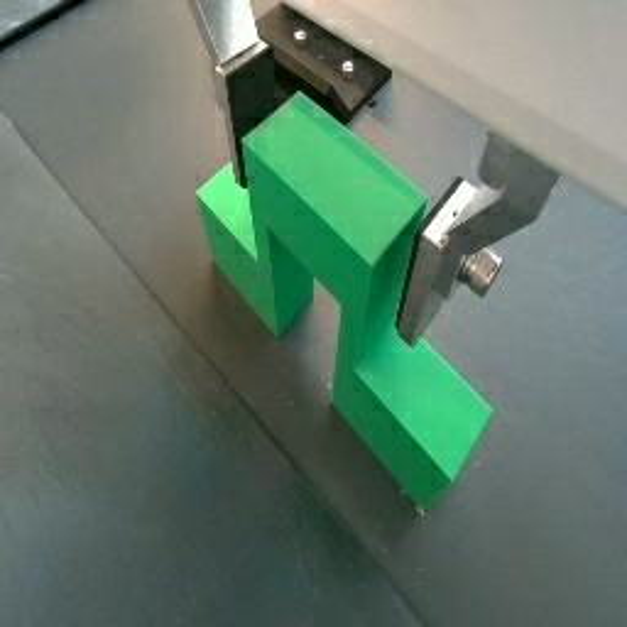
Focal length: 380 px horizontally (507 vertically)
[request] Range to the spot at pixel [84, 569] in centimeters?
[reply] 10.6 centimetres
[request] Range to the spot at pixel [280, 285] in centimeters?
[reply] 19.0 centimetres
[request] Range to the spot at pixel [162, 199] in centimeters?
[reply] 26.2 centimetres
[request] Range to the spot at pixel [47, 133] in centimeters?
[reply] 29.0 centimetres
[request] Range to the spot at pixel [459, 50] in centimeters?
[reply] 6.6 centimetres
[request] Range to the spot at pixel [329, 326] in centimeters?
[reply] 22.3 centimetres
